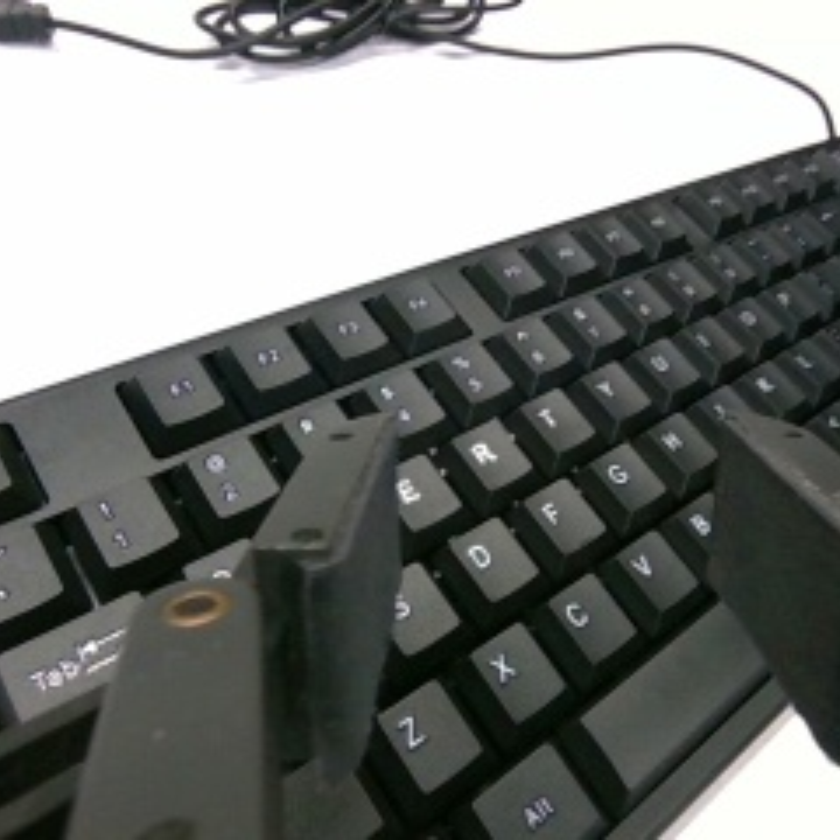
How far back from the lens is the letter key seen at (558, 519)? 15.3 cm
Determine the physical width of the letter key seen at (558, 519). 1.5 cm
